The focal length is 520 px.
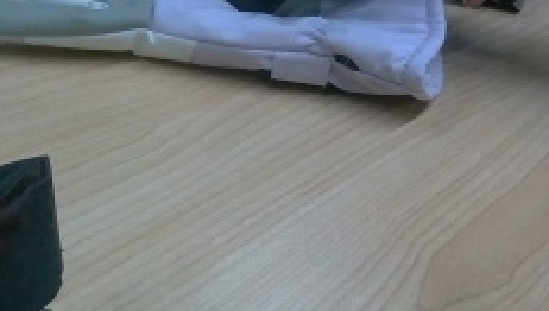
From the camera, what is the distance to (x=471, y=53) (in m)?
0.30

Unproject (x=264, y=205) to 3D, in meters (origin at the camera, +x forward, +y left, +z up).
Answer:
(0.188, 0.004, -0.018)

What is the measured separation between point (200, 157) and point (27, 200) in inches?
5.15

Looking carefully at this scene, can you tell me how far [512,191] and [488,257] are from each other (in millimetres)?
40

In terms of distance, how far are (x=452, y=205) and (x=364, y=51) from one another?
80mm

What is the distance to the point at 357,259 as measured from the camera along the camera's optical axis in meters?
0.17

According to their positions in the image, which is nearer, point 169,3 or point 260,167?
point 260,167

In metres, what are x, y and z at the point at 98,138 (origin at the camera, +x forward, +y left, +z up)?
(0.215, 0.074, 0.007)

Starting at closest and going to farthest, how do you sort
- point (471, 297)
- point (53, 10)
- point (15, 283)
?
point (15, 283)
point (471, 297)
point (53, 10)

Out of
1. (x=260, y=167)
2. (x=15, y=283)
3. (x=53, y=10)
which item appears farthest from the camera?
(x=53, y=10)

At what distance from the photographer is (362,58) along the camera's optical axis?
23.1cm

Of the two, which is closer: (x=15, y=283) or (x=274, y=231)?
(x=15, y=283)

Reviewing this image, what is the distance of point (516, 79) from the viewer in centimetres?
27.4

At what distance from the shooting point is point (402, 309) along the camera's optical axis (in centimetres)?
15.5

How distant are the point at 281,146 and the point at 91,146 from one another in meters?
0.08

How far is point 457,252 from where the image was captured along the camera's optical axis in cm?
17.4

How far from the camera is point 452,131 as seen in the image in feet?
0.76

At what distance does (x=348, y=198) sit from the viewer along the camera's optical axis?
193mm

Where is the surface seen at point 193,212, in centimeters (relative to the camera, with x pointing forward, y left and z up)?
(18.3, 2.9, -2.0)

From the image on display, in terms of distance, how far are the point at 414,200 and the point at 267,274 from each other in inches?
2.62

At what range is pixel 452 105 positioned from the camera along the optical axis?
251mm

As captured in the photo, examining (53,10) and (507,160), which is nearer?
(507,160)

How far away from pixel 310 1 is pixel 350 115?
0.08 m
